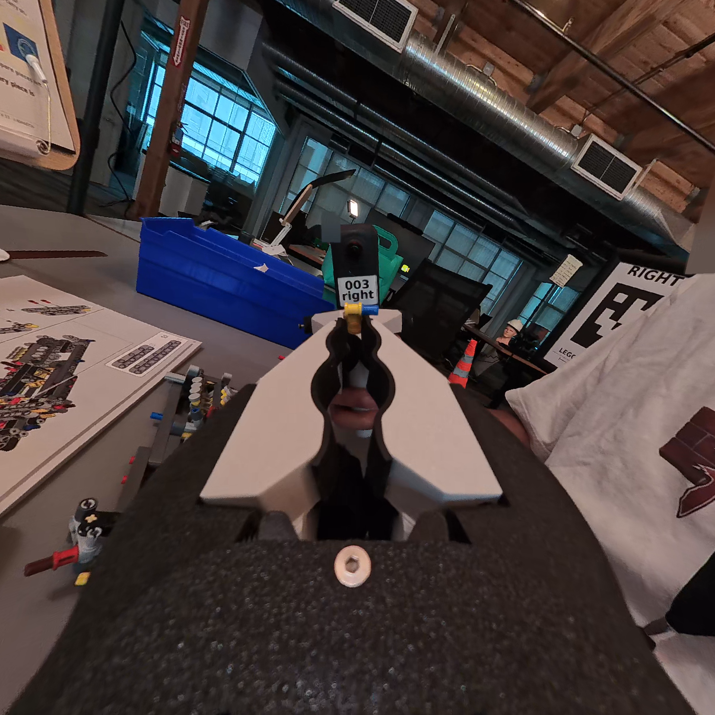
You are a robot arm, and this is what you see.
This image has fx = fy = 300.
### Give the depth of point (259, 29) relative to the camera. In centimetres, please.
419.3

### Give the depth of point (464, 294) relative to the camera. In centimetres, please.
131.1

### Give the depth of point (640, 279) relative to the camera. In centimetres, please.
62.9

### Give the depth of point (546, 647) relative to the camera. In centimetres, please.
4.1

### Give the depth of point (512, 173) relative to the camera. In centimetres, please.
477.3

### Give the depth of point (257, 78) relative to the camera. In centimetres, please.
474.5

